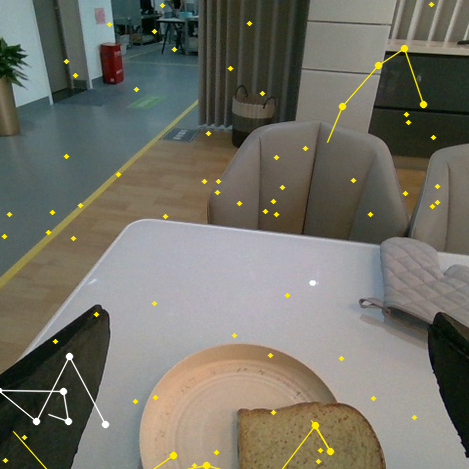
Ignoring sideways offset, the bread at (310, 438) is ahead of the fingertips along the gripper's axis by 15.9cm.
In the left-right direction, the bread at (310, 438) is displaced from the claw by 7.1cm right.
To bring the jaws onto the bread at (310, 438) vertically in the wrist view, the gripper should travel 29.7cm down.
